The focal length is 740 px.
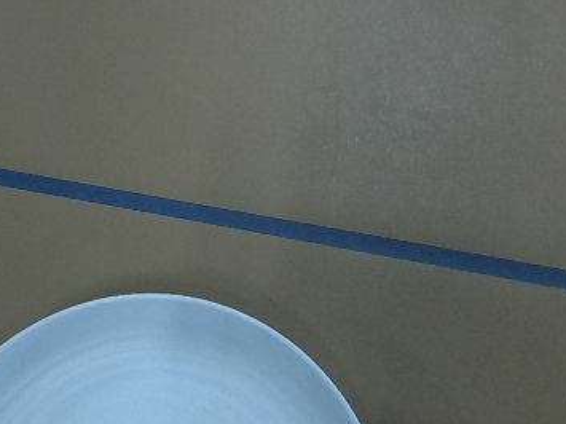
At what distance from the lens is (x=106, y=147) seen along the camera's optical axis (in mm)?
417

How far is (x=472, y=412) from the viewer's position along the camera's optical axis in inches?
14.26

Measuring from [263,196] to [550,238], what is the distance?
0.495 feet

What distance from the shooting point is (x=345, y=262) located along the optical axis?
390mm

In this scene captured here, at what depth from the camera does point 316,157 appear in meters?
0.409

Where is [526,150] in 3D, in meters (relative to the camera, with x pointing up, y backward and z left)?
(0.033, -0.404, -0.130)

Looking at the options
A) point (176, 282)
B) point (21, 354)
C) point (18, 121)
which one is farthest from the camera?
point (18, 121)

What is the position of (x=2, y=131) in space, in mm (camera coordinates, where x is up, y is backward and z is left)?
(47, -423, 163)

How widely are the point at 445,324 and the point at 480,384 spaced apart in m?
0.034

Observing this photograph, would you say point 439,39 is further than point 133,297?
Yes

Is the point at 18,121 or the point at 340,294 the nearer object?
the point at 340,294

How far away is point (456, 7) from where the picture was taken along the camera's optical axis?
43.4 centimetres

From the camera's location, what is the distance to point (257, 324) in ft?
1.170

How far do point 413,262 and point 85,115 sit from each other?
203 millimetres

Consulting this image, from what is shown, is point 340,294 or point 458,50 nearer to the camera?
point 340,294

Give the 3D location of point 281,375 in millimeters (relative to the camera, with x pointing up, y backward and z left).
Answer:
(-80, -356, 1)

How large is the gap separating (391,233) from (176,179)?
0.398ft

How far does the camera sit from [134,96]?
0.426 meters

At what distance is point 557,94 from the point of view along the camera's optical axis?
413 mm

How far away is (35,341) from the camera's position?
0.360 m

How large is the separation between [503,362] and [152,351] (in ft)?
0.574

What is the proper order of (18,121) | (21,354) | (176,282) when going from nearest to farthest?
(21,354), (176,282), (18,121)

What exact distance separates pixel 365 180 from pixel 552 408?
14.8 centimetres
